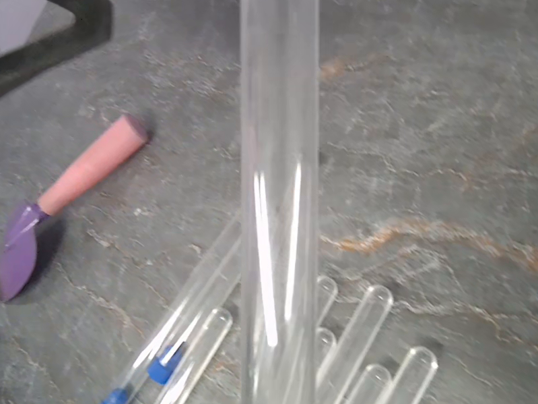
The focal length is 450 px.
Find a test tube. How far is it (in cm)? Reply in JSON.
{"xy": [211, 332], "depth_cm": 27.9}
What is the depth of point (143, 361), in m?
0.302
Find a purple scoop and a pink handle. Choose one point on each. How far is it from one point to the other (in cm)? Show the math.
Purple scoop: pixel (19, 253), depth: about 37.6 cm
Pink handle: pixel (122, 138), depth: about 35.0 cm
Gap in the image plane: about 12.6 cm
Depth gap = 37.6 - 35.0 = 2.6 cm
Total distance = sqrt(gap in the image plane^2 + depth gap^2) = sqrt(12.6^2 + 2.6^2) = 12.9 cm
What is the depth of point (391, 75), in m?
0.268
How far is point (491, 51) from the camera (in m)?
0.242
